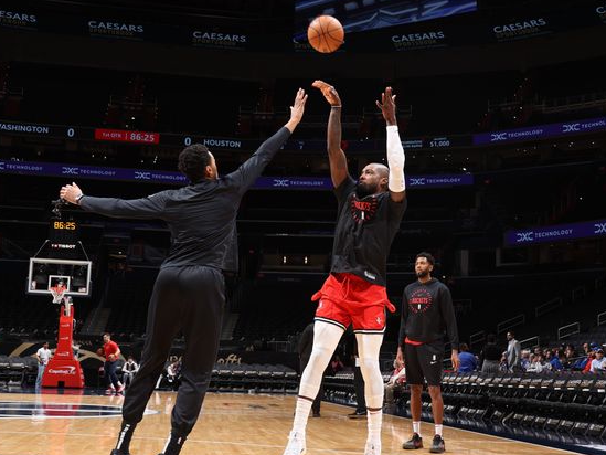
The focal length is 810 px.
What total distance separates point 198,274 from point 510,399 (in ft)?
32.0

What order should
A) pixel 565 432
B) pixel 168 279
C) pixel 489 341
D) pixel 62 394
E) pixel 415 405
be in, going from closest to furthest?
1. pixel 168 279
2. pixel 415 405
3. pixel 565 432
4. pixel 62 394
5. pixel 489 341

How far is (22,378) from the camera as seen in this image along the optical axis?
25.4 meters

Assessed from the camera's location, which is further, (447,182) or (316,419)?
(447,182)

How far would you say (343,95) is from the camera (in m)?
41.4

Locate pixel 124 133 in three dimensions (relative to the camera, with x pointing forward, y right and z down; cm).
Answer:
(3914, -853, -451)

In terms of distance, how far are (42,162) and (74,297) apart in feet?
21.1

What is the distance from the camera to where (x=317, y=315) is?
18.0ft

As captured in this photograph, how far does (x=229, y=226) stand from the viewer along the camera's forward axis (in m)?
5.14

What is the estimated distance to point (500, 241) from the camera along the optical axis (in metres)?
34.8

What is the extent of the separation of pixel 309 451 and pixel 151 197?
3.96 metres

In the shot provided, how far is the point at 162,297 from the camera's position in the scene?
4.88m

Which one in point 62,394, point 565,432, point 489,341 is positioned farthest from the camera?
point 489,341

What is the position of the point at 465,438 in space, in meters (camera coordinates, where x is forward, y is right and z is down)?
(10.14, 2.05, 2.67)

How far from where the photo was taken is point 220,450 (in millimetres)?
7977

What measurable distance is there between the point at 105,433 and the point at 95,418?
264 centimetres

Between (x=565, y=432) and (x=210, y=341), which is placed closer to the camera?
(x=210, y=341)

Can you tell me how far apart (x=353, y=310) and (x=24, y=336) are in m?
29.4

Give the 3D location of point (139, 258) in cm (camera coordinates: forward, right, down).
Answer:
(3880, -774, 149)

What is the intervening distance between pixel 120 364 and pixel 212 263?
21949 mm

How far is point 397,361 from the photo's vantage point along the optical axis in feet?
36.5

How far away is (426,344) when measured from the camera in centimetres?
861
